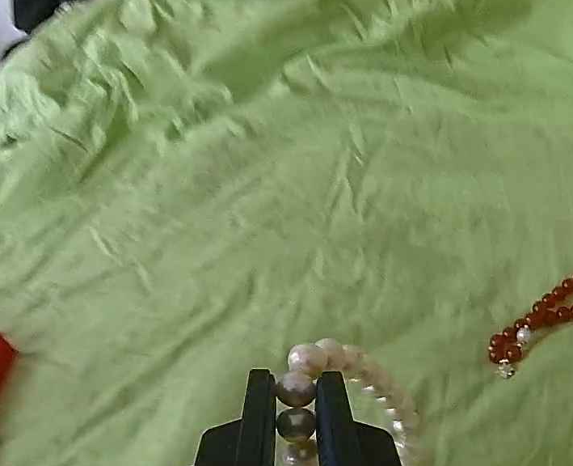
Operator: Tell me: the surface at (x=333, y=455) or the surface at (x=155, y=141), which is nearer the camera?
Robot: It looks like the surface at (x=333, y=455) is nearer.
Operator: How far apart are the surface at (x=253, y=331) and the surface at (x=427, y=126) in real space, point to point?
Robot: My estimate is 21.3 centimeters.
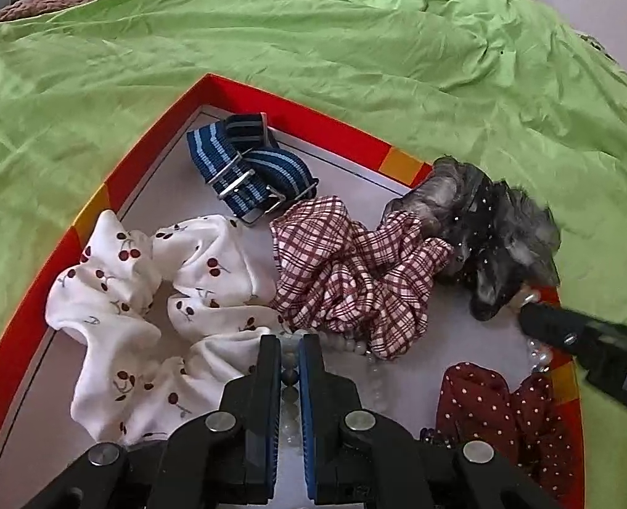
Operator: Tell me: the surface at (x=286, y=317) or the surface at (x=269, y=39), which is nearer the camera?
Robot: It looks like the surface at (x=286, y=317) is nearer.
Operator: How far apart are the surface at (x=552, y=329) and the surface at (x=286, y=317) in real space, point to point?
Robot: My estimate is 12.7 centimeters.
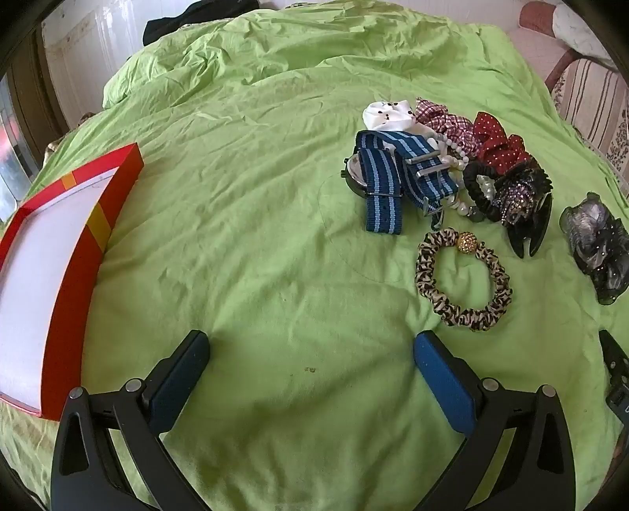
Operator: Tell me: the surface at (x=125, y=300) or the surface at (x=272, y=445), which is nearer the camera?
Robot: It looks like the surface at (x=272, y=445) is nearer.
Operator: How far apart are the surface at (x=272, y=445) and the surface at (x=125, y=300) in real space, point to point?
Robot: My estimate is 11.1 centimeters.
